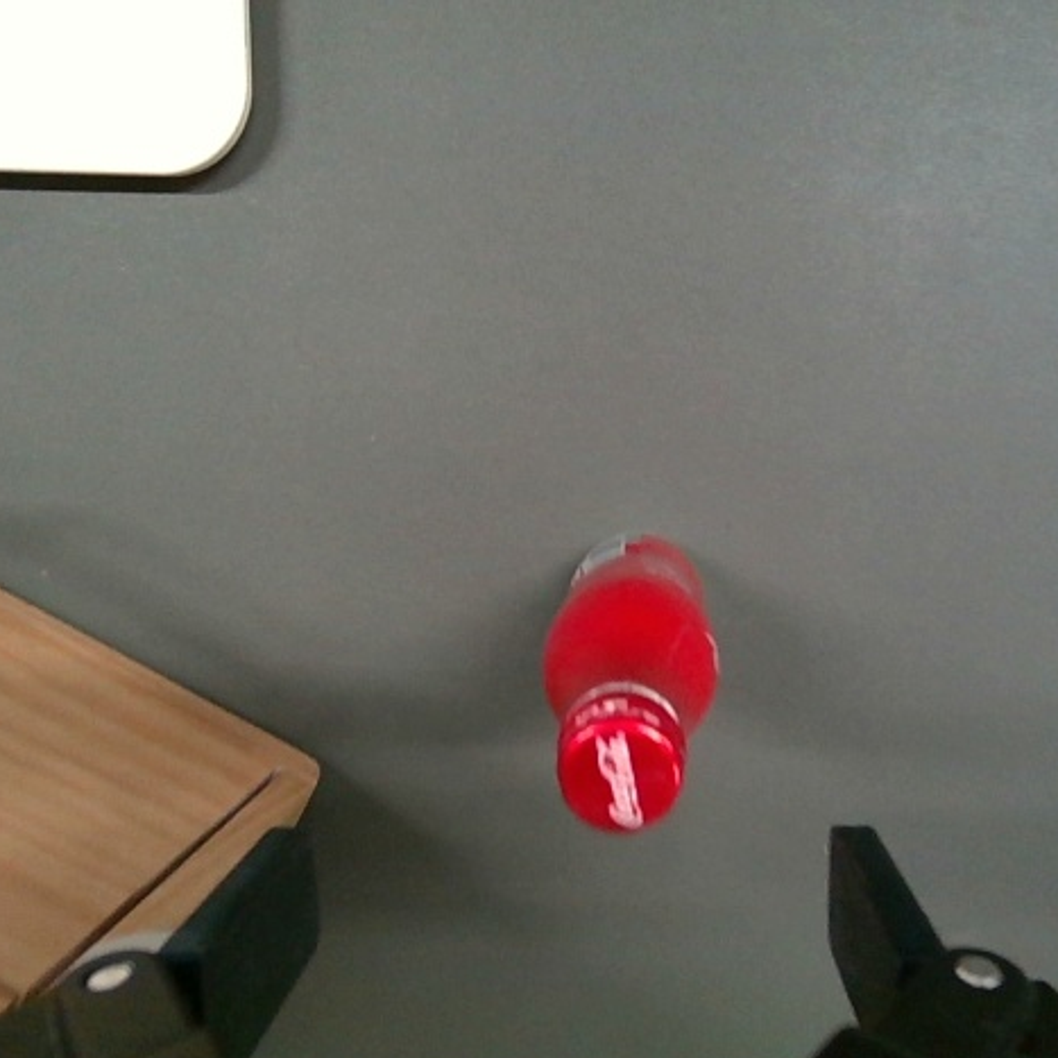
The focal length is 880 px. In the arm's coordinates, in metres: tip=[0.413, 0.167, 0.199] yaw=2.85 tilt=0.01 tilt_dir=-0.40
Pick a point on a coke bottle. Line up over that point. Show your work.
Coke bottle: pixel (630, 658)
Spot straight below the gripper: (569, 802)
Gap right in the picture: about 0.013 m
Gap up in the picture: about 0.016 m
Picture right, in the arm's axes = (cos(yaw), sin(yaw)) = (cos(2.85), sin(2.85)) = (-0.958, 0.287)
Picture up, in the arm's axes = (-sin(yaw), cos(yaw)) = (-0.287, -0.958)
Move = gap right * picture right + gap up * picture up = 0.013 * (-0.958, 0.287) + 0.016 * (-0.287, -0.958) = (-0.017, -0.012) m
Target = tip + move = (0.413, 0.167) + (-0.017, -0.012) = (0.396, 0.155) m
Distance to move = sqrt((-0.017)^2 + (-0.012)^2) = 0.021 m
Lined up before the move (within 0.02 m)? 0.021 >= 0.02, so no
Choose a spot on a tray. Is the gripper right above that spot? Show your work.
Tray: pixel (64, 91)
Spot straight below the gripper: (569, 802)
Gap right in the picture: about -0.203 m
Gap up in the picture: about 0.208 m
Picture right, in the arm's axes = (cos(yaw), sin(yaw)) = (cos(2.85), sin(2.85)) = (-0.958, 0.287)
Picture up, in the arm's axes = (-sin(yaw), cos(yaw)) = (-0.287, -0.958)
Move = gap right * picture right + gap up * picture up = -0.203 * (-0.958, 0.287) + 0.208 * (-0.287, -0.958) = (0.135, -0.258) m
Target = tip + move = (0.413, 0.167) + (0.135, -0.258) = (0.548, -0.091) m
Distance to move = sqrt(0.135^2 + (-0.258)^2) = 0.291 m
Lined up (within 0.02 m)? 0.291 >= 0.02, so no
